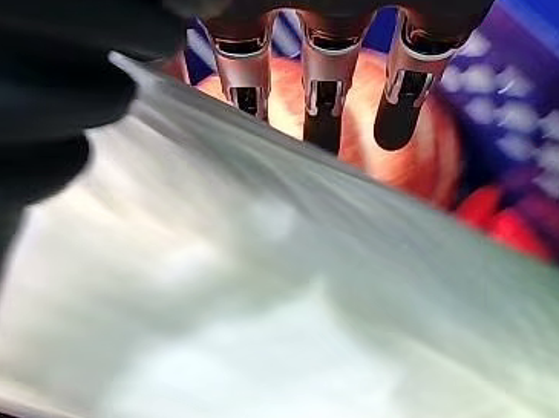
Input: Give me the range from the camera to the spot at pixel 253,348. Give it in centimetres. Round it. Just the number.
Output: 10
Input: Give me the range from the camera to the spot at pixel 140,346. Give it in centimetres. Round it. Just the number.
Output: 10
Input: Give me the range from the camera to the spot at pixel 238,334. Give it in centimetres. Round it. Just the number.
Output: 10
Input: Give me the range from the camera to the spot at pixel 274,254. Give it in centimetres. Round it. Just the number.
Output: 10
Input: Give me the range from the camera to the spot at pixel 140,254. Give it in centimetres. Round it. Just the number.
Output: 10
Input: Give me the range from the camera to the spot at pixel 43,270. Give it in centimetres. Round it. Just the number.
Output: 9
